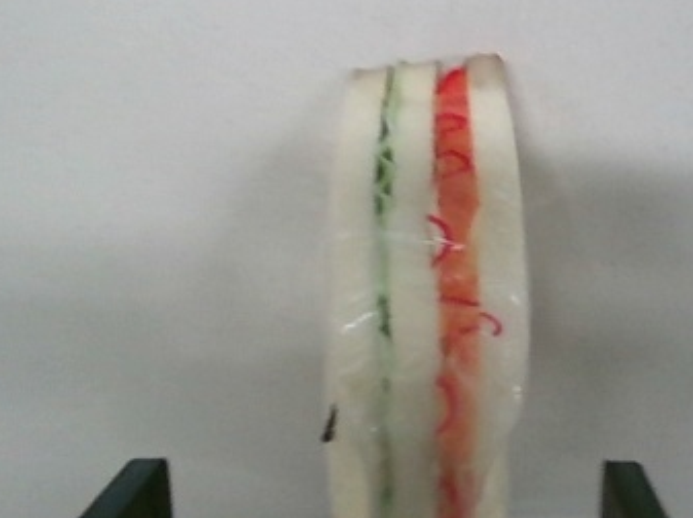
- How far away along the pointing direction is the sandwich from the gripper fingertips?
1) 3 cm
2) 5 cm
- 1)
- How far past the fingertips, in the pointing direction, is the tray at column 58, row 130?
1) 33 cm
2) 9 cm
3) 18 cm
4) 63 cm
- 2)
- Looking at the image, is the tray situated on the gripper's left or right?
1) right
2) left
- 2)
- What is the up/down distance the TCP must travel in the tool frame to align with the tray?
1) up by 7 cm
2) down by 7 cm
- 1)
